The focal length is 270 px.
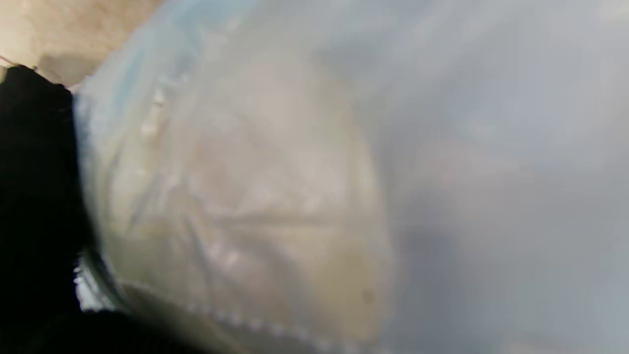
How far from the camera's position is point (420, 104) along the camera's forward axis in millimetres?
89

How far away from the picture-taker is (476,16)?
3.37 inches

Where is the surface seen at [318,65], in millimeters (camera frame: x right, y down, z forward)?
(3, -40, 89)

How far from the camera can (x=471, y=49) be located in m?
0.087

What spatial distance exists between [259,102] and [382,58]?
0.142 feet

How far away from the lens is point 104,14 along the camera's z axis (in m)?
0.070

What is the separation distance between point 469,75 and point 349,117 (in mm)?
41

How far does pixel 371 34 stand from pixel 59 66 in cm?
9.6

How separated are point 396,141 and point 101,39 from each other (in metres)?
0.094

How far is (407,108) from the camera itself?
0.294 ft

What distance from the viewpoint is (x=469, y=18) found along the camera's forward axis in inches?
3.38

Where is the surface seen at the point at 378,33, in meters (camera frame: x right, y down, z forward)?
(0.023, -0.050, 0.087)

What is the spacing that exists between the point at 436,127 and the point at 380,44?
3.3 centimetres

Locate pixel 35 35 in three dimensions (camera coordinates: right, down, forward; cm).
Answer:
(-7.5, -4.1, 7.2)

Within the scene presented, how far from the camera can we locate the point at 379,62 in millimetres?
89

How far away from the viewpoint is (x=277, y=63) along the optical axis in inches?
3.47

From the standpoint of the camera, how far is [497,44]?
0.281 feet

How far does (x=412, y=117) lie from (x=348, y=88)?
0.077ft
